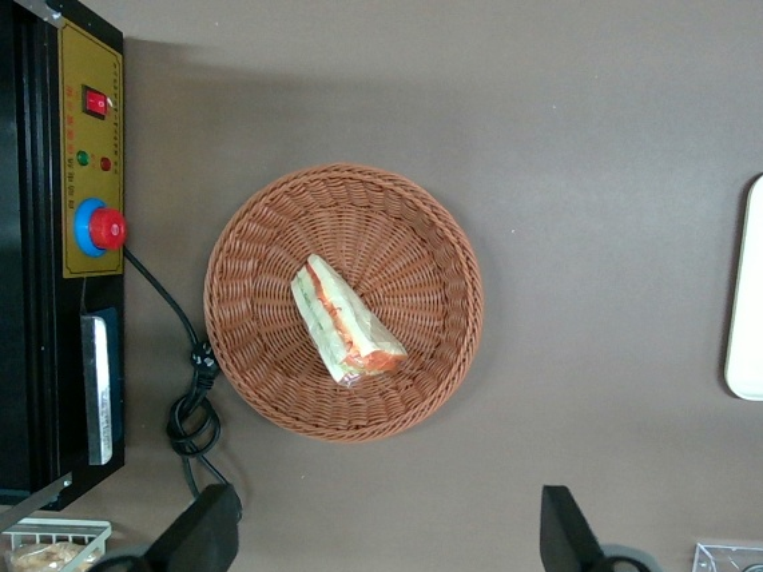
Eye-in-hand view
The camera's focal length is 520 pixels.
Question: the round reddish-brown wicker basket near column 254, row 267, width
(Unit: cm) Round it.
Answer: 29 centimetres.

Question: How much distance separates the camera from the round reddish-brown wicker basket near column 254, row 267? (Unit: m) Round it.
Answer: 0.57 metres.

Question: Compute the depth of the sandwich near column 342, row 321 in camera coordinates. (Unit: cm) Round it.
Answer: 50 centimetres.

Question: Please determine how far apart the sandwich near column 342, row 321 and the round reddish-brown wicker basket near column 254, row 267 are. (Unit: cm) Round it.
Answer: 15 centimetres.

